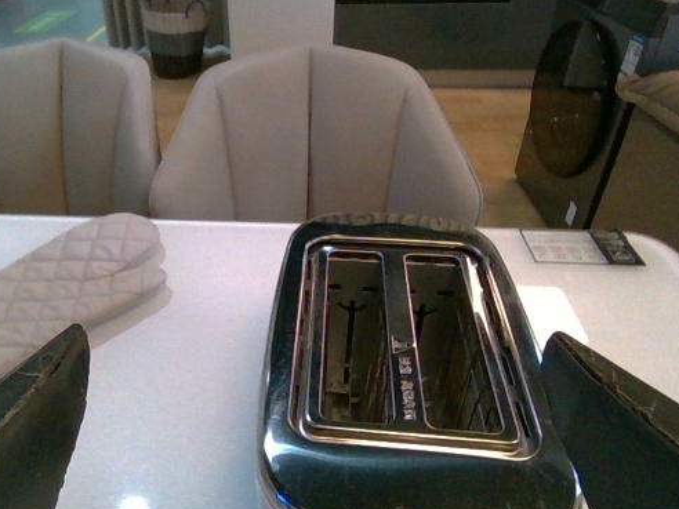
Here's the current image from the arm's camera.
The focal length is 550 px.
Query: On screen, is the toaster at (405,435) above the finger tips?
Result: No
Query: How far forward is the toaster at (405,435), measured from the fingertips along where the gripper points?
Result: 10.1 cm
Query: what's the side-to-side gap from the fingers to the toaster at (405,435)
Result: Right by 5.7 cm
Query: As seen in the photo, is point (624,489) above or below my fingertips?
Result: Below
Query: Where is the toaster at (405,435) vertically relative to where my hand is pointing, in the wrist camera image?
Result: Down by 14.9 cm
